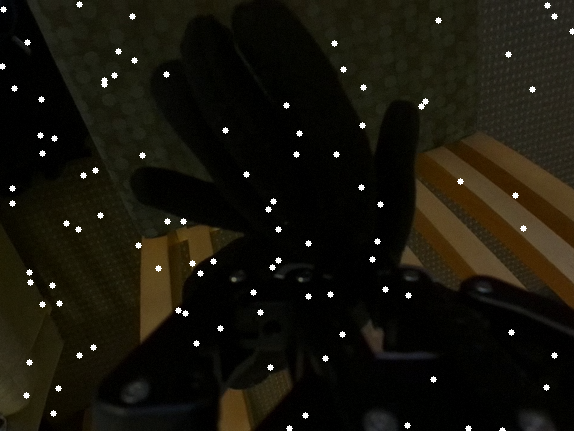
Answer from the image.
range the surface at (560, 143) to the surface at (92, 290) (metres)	1.555
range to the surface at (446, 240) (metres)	0.437
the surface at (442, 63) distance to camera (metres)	0.511
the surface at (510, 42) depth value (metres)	1.266
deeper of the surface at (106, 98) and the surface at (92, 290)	surface at (92, 290)
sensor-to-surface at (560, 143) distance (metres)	1.473
